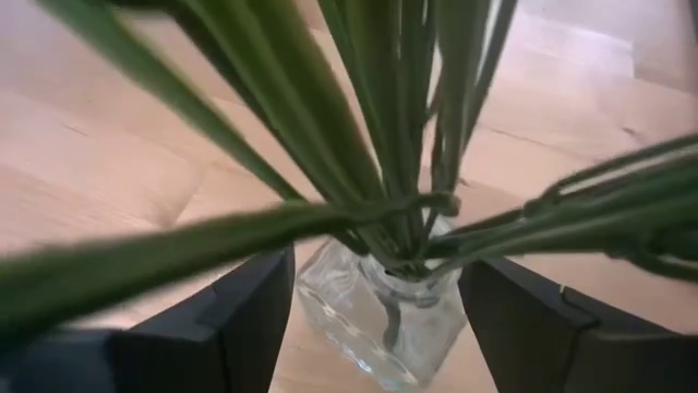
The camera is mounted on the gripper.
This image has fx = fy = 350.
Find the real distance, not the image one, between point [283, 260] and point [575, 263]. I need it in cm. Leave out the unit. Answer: 16.7
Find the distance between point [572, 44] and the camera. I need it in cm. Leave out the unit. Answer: 27.1
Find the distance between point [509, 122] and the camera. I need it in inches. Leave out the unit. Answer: 9.1
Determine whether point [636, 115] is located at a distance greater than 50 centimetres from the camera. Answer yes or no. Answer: No.
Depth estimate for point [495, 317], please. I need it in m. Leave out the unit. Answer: 0.092
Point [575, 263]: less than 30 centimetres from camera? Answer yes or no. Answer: Yes.
